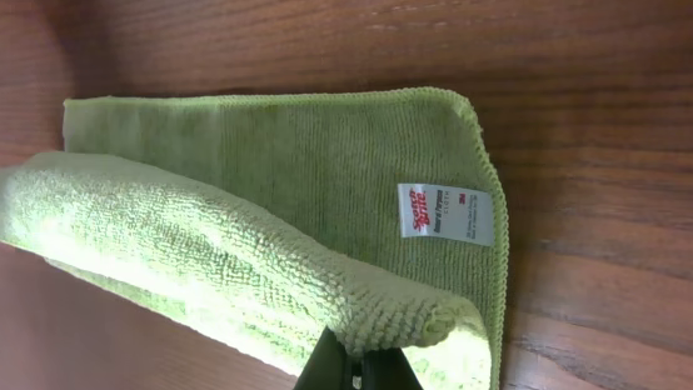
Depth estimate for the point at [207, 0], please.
8.7 in
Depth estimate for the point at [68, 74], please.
11.5 in
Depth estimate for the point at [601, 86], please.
5.3 in
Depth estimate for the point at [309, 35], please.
7.5 in
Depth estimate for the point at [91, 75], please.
11.0 in
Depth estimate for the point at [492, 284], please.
6.0 in
